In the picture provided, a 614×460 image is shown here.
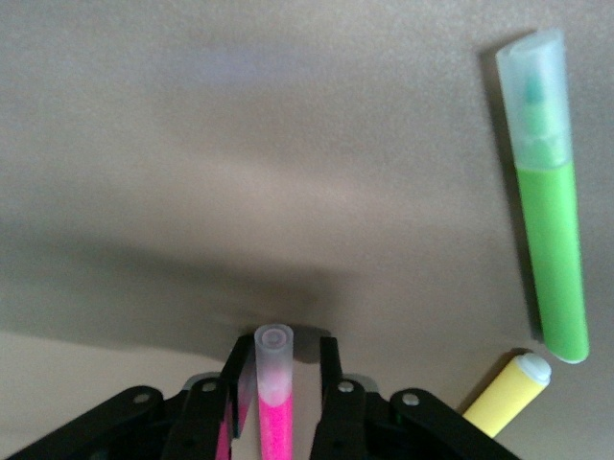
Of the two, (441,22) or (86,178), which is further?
(86,178)

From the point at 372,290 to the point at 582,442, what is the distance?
167 mm

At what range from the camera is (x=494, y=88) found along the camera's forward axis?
10.5 cm

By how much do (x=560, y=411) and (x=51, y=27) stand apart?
259 millimetres

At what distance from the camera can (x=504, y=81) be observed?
0.100 meters

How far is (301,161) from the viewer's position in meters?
0.115

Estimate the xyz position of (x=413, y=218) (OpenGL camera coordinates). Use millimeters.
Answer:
(35, 5, -127)

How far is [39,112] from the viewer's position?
10.6 centimetres

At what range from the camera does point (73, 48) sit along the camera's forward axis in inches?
3.83

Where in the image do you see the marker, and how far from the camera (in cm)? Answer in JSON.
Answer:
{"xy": [275, 402], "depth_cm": 15.6}

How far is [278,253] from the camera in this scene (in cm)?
13.3

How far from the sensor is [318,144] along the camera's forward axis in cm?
11.3

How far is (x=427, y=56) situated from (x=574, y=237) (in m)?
0.076

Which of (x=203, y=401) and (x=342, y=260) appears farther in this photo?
(x=342, y=260)

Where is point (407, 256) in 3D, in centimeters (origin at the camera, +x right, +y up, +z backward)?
(3.5, -0.8, -13.5)

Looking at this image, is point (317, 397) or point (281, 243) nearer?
point (281, 243)

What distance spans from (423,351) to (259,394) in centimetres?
7.3

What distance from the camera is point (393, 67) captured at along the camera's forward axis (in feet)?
0.334
